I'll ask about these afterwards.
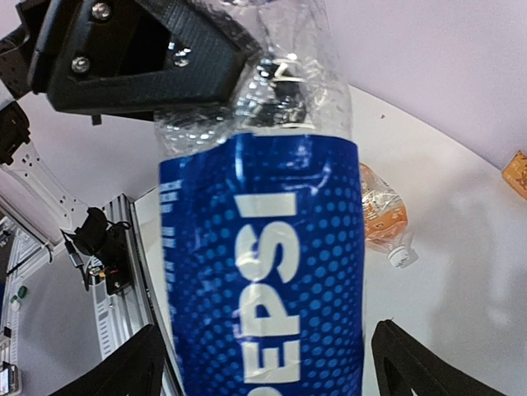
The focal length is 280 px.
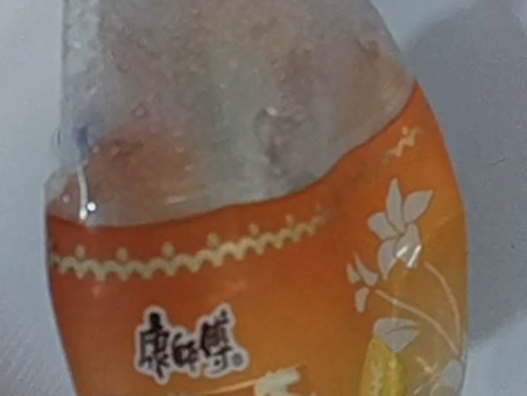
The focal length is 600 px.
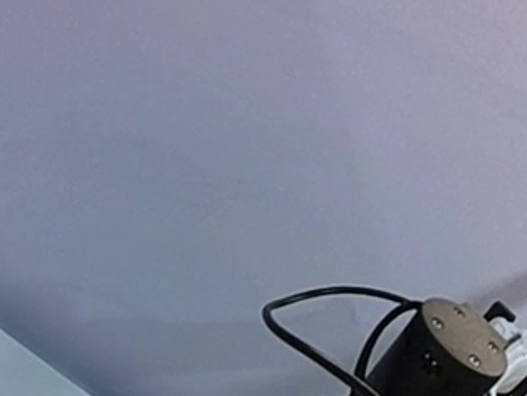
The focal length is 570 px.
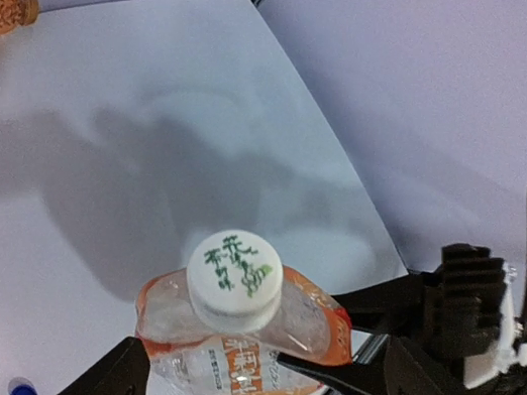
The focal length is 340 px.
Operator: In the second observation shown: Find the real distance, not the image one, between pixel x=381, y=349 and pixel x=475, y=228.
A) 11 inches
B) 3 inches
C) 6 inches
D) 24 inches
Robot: A
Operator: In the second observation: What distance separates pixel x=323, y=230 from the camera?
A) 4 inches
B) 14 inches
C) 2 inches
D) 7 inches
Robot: C
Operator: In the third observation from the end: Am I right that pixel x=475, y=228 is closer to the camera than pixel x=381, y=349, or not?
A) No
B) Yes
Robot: A
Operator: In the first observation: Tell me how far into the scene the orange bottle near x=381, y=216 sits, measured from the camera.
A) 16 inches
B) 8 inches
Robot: A
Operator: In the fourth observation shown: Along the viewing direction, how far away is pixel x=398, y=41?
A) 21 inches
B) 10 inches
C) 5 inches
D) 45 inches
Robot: A
